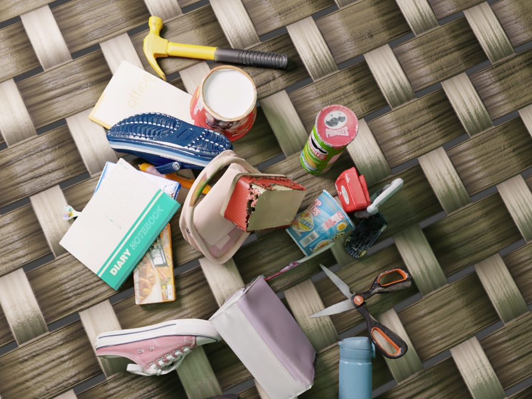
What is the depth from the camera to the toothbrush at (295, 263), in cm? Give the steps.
Opposite edges: (265, 279), (335, 242)
True span across the line of sight ≈ 15.7 cm
Span in pixels = √((335 − 265)² + (279 − 242)²) = 79 px
Focal length ≈ 510 px
Distance = focal length × true span / span in pixels = 510 × 15.7 / 79 = 101.4 cm
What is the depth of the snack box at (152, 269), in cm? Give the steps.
Opposite edges: (167, 224), (173, 301)
True span across the line of sight ≈ 15.0 cm
Span in pixels = √((173 − 167)² + (301 − 224)²) = 77 px
Distance = focal length × true span / span in pixels = 510 × 15.0 / 77 = 99.4 cm
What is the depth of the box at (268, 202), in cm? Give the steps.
Opposite edges: (225, 202), (302, 202)
True span across the line of sight ≈ 13.6 cm
Span in pixels = 302 − 225 = 77 px
Distance = focal length × true span / span in pixels = 510 × 13.6 / 77 = 90.1 cm
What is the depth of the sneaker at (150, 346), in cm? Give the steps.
Opposite edges: (98, 357), (220, 335)
True span across the line of sight ≈ 22.7 cm
Span in pixels = √((220 − 98)² + (357 − 335)²) = 124 px
Distance = focal length × true span / span in pixels = 510 × 22.7 / 124 = 93.4 cm
